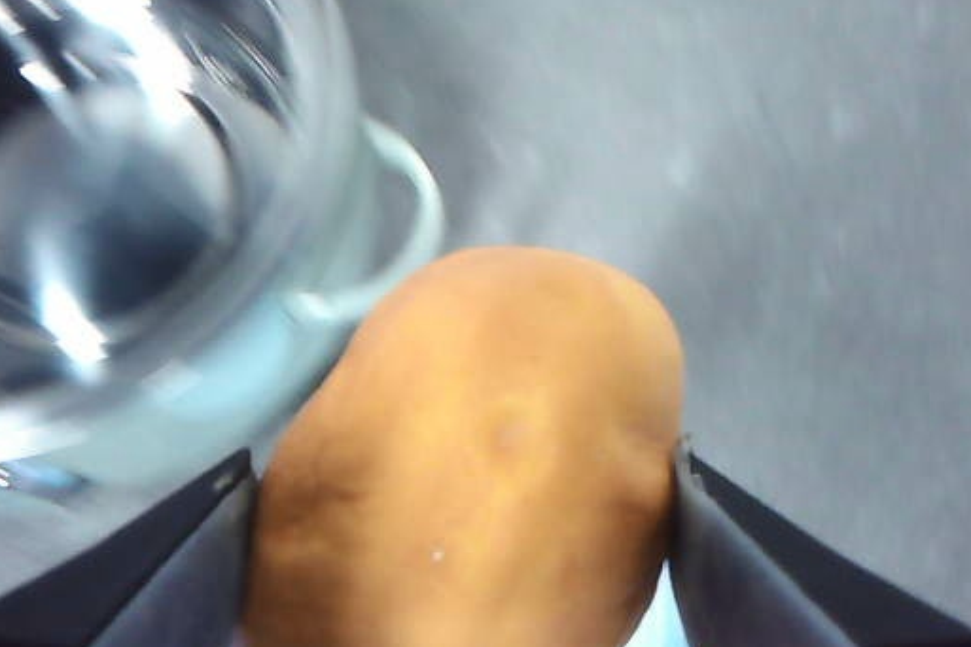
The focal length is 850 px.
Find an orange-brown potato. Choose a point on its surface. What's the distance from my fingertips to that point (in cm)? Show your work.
Where the fingertips would meet: pixel (459, 472), depth ~ 13.4 cm
Orange-brown potato: pixel (464, 507), depth ~ 10.1 cm
Ahead = object depth - fingertip depth = 10.1 - 13.4 = -3.3 cm
Right of the fingertips ~ 0.1 cm
Down from the fingertips ~ -0.2 cm
Distance = sqrt(ahead**2 + right**2 + down**2) = sqrt((-3.3)**2 + 0.1**2 + (-0.2)**2) = 3.3 cm
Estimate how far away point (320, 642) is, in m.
0.103
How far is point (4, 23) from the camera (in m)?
0.346
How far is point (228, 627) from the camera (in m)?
0.115
